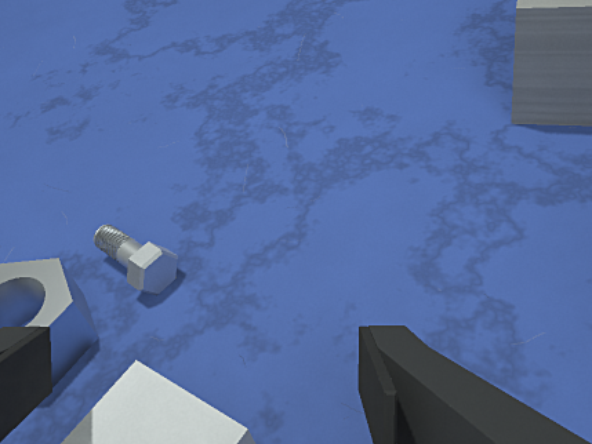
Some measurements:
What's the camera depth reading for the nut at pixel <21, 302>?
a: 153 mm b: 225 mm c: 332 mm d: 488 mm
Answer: b
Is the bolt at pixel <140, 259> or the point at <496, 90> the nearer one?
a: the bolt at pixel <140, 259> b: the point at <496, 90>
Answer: a
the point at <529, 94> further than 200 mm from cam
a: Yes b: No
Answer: a
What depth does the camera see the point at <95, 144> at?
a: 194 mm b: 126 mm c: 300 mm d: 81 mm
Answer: c
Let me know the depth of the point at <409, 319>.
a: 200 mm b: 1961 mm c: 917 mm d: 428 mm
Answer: a
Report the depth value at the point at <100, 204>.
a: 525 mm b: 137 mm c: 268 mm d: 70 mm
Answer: c
